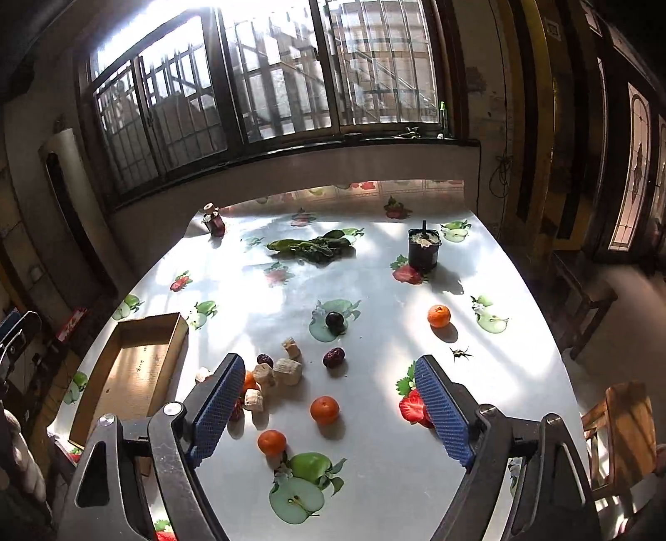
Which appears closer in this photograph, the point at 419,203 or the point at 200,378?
the point at 200,378

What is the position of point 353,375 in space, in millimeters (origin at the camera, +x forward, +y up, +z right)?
(312, -113, 31)

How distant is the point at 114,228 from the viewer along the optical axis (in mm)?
1547

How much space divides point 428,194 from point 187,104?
1569mm

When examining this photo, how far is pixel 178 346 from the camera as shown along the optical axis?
0.379 metres

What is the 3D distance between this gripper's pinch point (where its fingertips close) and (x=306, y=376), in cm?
21.1

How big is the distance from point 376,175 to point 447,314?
1.076 metres

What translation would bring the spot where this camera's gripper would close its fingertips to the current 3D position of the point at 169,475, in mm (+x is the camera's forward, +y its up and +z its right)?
(-87, -12, -42)

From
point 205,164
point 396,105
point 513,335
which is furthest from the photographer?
point 205,164

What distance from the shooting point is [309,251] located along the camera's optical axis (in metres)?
0.527

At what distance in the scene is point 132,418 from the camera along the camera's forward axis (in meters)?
0.275

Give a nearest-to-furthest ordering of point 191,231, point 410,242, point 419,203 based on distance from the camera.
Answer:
point 410,242 → point 419,203 → point 191,231

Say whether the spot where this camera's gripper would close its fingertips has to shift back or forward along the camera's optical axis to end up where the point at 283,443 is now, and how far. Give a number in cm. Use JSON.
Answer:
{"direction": "forward", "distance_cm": 10.9}

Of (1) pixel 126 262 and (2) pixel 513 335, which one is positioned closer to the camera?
(2) pixel 513 335

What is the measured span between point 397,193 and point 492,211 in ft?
3.320

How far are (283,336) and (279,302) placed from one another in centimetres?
8.1

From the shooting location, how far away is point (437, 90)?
0.946 meters

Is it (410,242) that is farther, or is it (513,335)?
(410,242)

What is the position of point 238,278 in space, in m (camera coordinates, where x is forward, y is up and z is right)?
(0.524, 0.020, -0.195)

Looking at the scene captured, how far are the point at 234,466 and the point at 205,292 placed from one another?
0.371 metres

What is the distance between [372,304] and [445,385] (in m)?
0.321

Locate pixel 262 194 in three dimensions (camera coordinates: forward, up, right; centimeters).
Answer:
(134.8, 52.6, -37.5)

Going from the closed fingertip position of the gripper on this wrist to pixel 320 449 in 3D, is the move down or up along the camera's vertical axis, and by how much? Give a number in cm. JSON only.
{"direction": "down", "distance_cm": 14.3}

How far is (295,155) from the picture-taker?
1.195 m

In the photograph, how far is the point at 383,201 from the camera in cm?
65.8

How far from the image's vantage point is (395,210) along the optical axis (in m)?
0.643

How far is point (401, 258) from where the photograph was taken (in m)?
0.489
